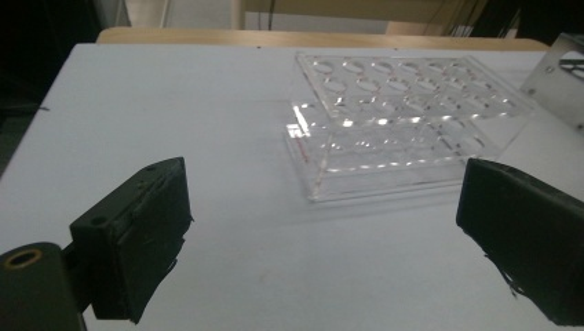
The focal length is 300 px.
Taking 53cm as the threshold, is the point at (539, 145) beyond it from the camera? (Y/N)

N

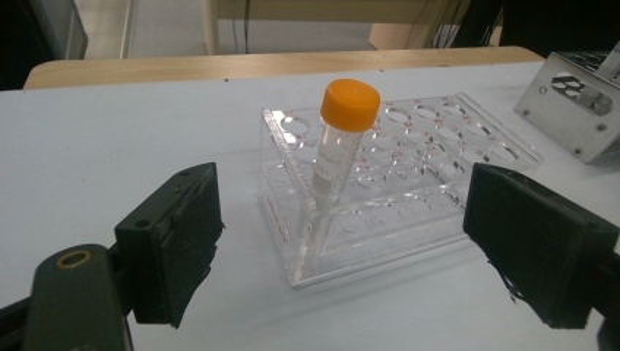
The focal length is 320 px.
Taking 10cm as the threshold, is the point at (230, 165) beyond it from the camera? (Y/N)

Y

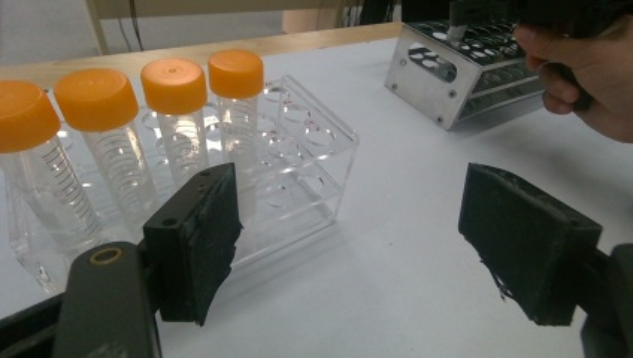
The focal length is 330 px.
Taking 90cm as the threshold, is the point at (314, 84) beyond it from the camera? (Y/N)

N

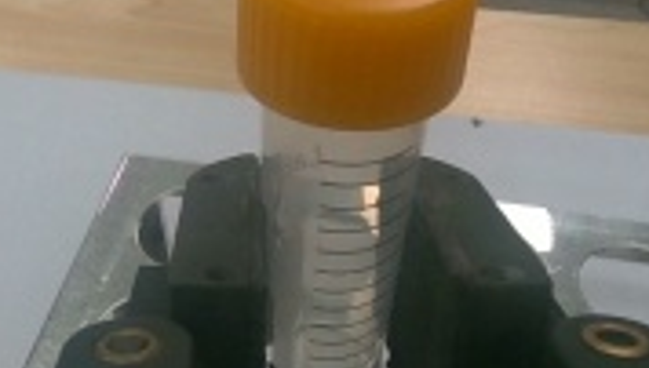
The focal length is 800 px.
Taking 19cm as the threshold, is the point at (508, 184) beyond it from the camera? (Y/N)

Y

